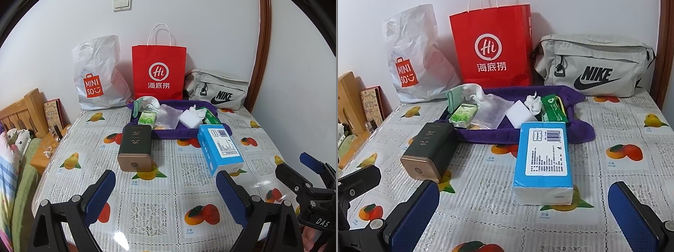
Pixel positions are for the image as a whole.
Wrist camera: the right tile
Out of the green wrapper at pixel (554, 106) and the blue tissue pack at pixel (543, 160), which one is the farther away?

the green wrapper

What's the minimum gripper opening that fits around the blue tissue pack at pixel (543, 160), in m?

about 0.088 m

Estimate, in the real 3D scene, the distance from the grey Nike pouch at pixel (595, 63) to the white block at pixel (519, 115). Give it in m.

about 0.276 m

